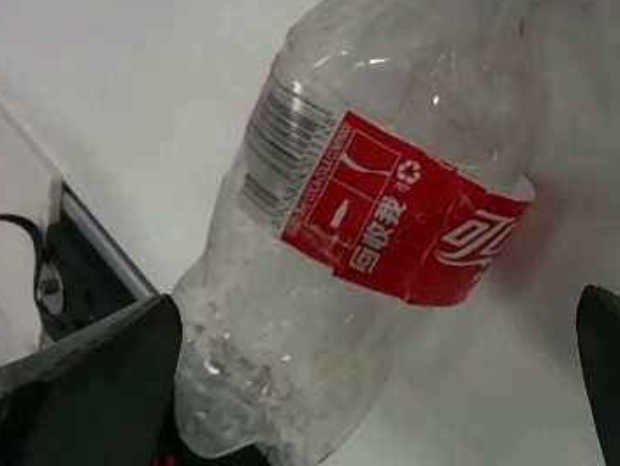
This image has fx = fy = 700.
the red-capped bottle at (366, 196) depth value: 140 mm
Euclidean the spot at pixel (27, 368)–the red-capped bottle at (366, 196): 67 mm
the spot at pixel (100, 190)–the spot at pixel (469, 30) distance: 243 mm
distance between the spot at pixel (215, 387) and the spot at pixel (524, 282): 80 mm
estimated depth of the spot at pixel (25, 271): 417 mm
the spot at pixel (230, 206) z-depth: 156 mm
